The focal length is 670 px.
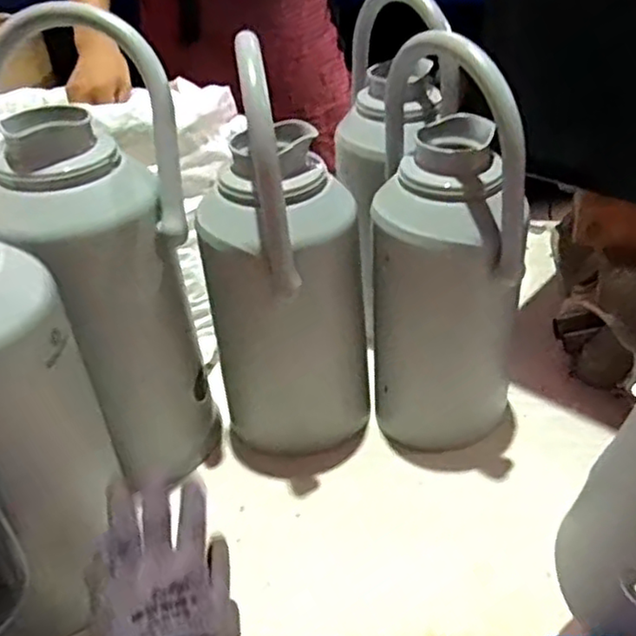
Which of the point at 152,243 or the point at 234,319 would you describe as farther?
the point at 234,319

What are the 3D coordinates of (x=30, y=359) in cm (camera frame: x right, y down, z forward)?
(-22.9, 3.5, 57.1)

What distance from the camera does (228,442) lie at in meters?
0.81

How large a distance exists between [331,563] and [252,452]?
0.18m

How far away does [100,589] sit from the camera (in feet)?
1.66

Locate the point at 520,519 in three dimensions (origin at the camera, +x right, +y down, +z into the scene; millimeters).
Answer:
(212, 211, 673)

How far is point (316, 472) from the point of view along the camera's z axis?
0.76 meters

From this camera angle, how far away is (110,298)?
619 millimetres

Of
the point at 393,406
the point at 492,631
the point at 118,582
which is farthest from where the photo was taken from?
the point at 393,406

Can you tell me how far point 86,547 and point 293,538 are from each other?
19.3 centimetres

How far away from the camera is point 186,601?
506mm

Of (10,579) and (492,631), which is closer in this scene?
(10,579)

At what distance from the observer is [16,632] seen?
619 mm

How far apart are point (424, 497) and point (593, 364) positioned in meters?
0.29

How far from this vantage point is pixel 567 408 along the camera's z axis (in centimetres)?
80.8

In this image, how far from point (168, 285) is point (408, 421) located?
324 mm

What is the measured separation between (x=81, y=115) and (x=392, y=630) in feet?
1.75

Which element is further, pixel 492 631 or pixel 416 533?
pixel 416 533

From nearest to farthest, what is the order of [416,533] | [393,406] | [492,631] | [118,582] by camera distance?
[118,582], [492,631], [416,533], [393,406]

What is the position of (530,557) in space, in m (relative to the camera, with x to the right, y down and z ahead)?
(0.209, 0.236, 0.629)

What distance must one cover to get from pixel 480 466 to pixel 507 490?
0.04 meters

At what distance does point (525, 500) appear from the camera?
0.69 meters

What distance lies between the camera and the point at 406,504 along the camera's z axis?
691 millimetres
